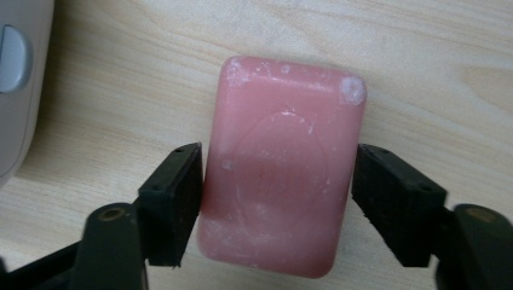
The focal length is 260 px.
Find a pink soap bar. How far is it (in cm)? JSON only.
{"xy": [281, 166], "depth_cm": 8.3}
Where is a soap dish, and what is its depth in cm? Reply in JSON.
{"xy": [18, 77], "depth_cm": 9.2}
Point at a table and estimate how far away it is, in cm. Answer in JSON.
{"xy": [424, 54], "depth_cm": 11.4}
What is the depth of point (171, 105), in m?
0.121
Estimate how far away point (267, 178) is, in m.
0.083
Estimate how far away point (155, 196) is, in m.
0.066
